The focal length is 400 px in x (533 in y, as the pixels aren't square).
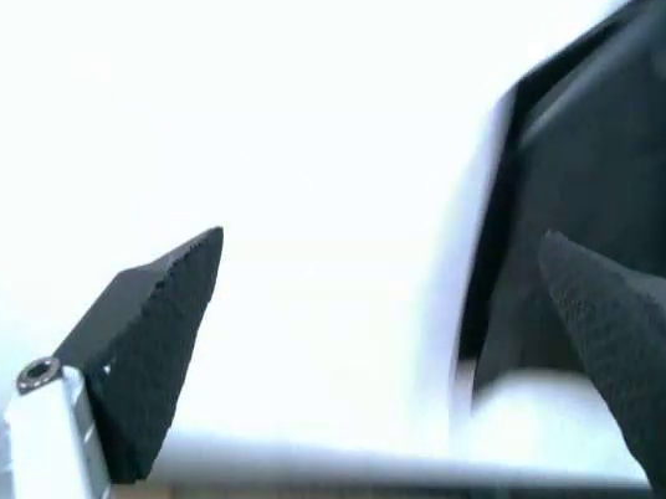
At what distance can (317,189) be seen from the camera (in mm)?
441

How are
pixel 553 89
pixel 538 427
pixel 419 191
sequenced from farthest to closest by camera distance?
pixel 538 427 > pixel 419 191 > pixel 553 89

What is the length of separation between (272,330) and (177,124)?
218mm

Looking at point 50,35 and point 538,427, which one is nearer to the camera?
point 50,35

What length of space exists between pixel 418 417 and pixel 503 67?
1.227 ft

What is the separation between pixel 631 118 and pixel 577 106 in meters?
0.063

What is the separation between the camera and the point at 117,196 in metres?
0.444

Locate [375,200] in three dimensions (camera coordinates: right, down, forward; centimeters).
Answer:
(4.8, -4.1, 44.7)

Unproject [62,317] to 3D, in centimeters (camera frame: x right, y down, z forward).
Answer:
(-33.4, 6.3, 50.7)

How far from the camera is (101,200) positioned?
44.6 cm

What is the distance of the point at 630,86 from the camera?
362mm

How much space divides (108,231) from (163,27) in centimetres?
18.8

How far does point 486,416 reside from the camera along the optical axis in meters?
0.583

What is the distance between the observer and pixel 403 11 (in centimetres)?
37.1

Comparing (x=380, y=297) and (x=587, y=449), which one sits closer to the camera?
(x=380, y=297)

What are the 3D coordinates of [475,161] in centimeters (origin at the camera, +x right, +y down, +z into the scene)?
(15.4, -7.1, 43.0)

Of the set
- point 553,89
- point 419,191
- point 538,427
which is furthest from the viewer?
point 538,427

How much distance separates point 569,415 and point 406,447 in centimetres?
24.3

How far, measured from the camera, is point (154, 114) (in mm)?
409

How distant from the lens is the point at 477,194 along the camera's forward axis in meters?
0.445

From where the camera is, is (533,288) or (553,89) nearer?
(553,89)

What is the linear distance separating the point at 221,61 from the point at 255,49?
0.111 feet

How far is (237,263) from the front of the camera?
1.570 feet
